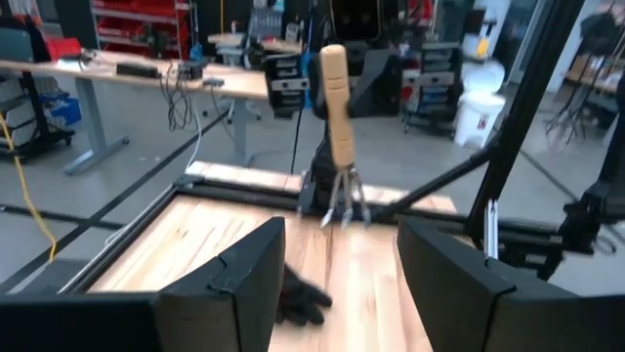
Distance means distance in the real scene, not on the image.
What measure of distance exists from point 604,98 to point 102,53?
6.079 meters

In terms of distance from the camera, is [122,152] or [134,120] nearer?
[122,152]

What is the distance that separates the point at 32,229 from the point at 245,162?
1.459 m

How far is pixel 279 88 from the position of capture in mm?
325

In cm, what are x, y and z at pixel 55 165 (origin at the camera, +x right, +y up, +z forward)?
(-206.5, 10.5, 248.3)

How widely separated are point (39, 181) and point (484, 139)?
4.328 metres

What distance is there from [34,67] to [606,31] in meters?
6.298

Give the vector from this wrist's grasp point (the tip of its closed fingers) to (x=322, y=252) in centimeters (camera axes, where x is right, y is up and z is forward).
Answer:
(0.6, -13.4, 54.8)

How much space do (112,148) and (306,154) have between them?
176.3 cm

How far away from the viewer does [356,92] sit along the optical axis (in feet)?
0.789

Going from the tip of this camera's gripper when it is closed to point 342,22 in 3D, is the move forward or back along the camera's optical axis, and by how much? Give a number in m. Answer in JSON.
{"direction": "forward", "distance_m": 0.184}

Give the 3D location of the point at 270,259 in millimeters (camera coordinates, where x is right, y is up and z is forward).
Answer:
(-12, -22, 85)

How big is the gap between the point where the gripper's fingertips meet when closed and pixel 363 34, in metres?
0.244

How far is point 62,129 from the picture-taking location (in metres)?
2.749

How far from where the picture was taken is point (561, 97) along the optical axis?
501.5 centimetres

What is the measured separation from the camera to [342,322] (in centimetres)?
51.4

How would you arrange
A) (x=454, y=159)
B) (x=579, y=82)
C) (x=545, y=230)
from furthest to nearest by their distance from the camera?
(x=579, y=82) > (x=454, y=159) > (x=545, y=230)

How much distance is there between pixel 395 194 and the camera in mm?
884

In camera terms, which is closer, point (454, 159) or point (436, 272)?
point (436, 272)

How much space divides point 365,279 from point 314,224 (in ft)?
0.619

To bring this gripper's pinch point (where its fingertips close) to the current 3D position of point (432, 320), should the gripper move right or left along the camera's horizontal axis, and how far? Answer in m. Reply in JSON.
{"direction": "right", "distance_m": 0.021}

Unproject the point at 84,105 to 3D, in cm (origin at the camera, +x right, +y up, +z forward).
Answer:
(-180.2, 57.6, 244.3)

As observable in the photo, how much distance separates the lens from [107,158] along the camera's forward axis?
2673 mm

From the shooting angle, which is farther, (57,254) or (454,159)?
(454,159)

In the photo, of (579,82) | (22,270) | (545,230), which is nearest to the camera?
(545,230)

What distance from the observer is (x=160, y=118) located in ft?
11.832

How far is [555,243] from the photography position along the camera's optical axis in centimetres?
73.9
